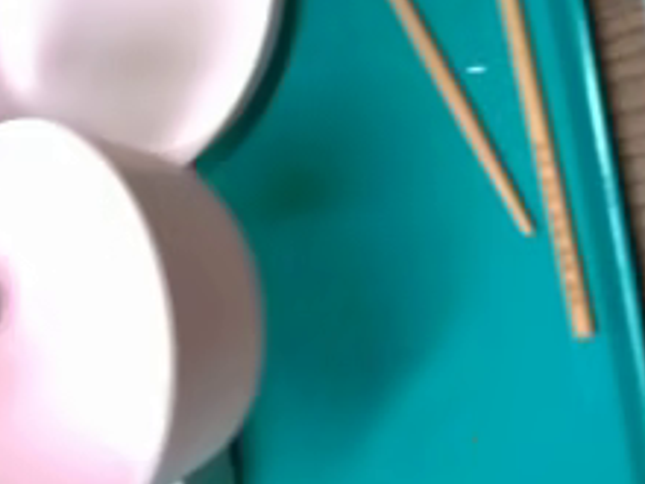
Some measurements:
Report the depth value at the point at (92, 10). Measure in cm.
45.0 centimeters
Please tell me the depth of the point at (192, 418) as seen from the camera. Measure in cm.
26.5 centimeters
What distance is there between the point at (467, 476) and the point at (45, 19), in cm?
28.5 centimeters
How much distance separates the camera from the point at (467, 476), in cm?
36.5 centimeters
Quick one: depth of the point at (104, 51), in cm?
44.7 centimeters
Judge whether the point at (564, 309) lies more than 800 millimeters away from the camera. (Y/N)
N
